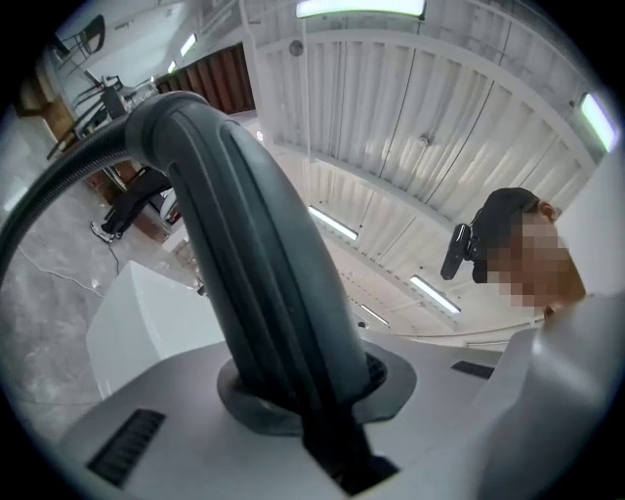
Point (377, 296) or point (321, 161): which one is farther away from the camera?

Point (377, 296)

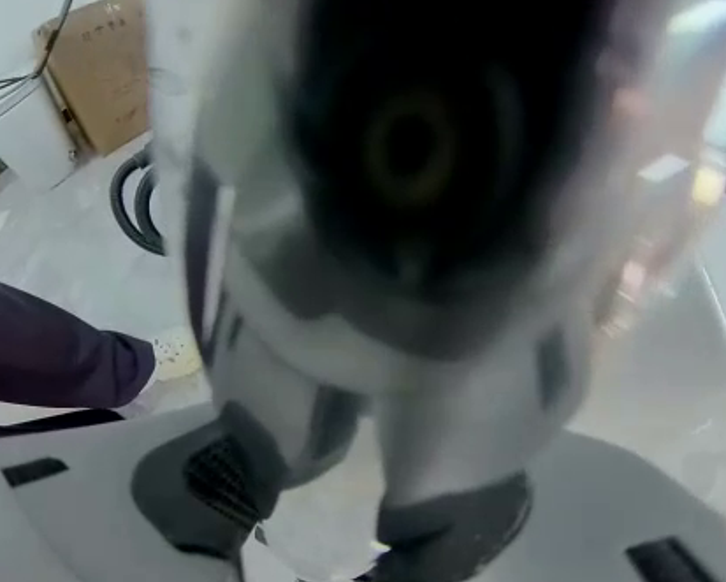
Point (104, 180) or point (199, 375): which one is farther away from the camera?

Point (104, 180)

